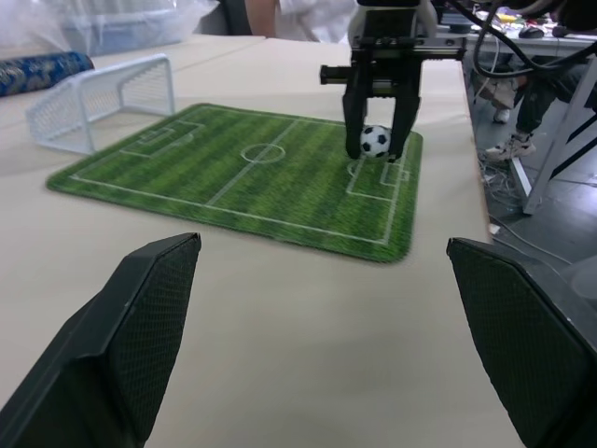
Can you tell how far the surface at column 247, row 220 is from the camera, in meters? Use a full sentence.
The camera is separated from the surface at column 247, row 220 by 0.207 m.

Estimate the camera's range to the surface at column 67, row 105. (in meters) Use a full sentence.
Relative to the camera, the surface at column 67, row 105 sits at a depth of 0.275 m.

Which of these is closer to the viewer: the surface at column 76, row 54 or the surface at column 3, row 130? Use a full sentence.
From the camera's viewpoint, the closer of the surface at column 76, row 54 and the surface at column 3, row 130 is the surface at column 3, row 130.

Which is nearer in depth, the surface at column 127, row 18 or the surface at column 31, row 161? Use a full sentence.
Of the surface at column 31, row 161 and the surface at column 127, row 18, the one nearer the lens is the surface at column 31, row 161.

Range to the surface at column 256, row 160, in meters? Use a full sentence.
The depth at the surface at column 256, row 160 is 0.275 m.

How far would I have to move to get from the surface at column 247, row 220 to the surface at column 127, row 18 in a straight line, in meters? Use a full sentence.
The distance separating the surface at column 247, row 220 and the surface at column 127, row 18 is roughly 0.603 m.

